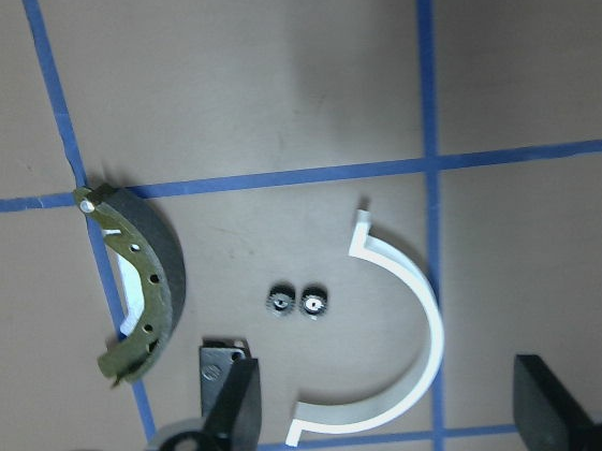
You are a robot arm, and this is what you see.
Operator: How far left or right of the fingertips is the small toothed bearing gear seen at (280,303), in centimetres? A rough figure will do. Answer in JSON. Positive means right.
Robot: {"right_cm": -6}
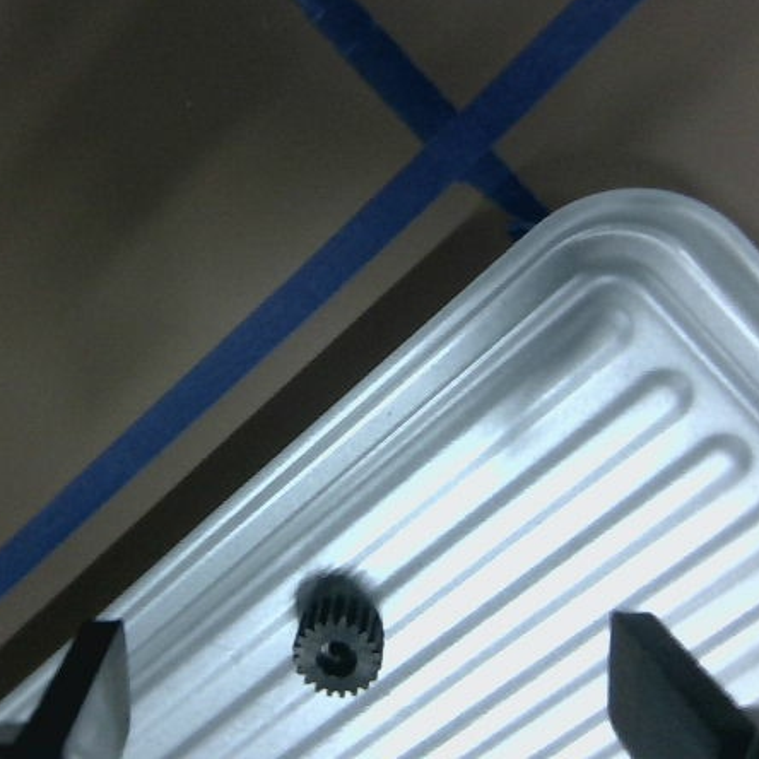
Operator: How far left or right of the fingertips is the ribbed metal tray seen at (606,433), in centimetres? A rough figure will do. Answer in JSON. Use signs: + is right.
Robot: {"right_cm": 6}
